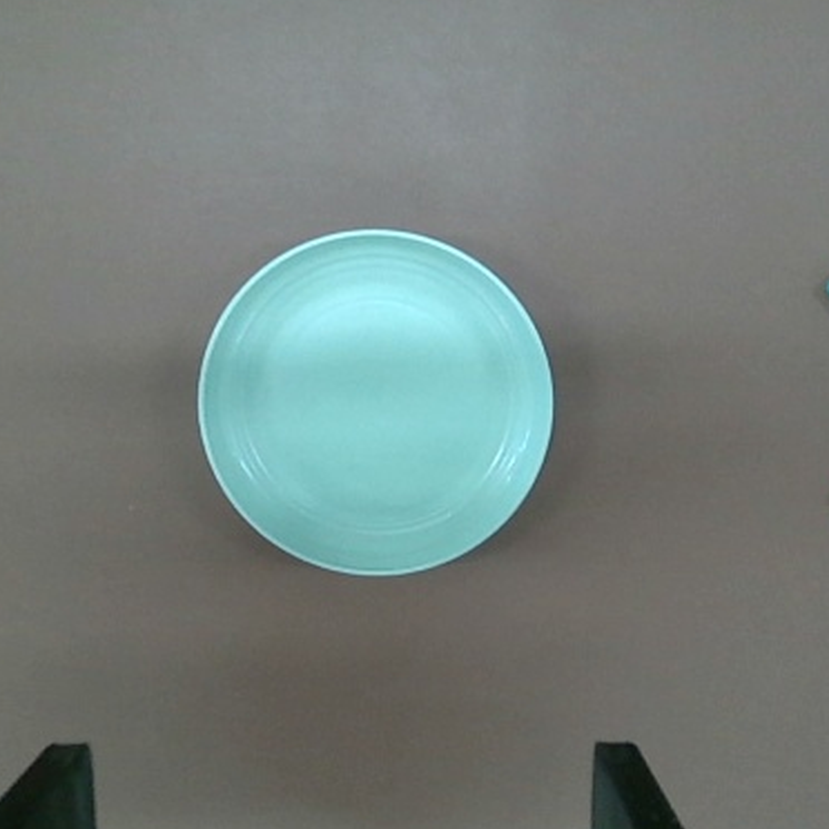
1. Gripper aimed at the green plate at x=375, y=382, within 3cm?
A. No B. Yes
A.
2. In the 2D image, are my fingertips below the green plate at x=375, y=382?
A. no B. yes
B.
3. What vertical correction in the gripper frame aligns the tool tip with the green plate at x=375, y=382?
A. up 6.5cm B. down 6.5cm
A.
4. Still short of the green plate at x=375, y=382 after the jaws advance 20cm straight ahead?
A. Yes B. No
A.
